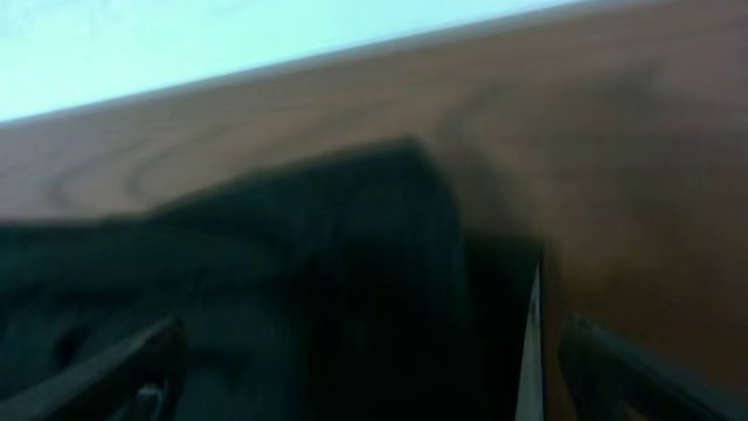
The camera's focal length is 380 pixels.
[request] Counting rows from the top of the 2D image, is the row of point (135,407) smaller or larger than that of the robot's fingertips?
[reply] larger
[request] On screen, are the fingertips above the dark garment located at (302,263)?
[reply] no
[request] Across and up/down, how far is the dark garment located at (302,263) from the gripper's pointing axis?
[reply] left 3.7 cm and down 4.0 cm
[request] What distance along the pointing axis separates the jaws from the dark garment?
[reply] 10.1 cm
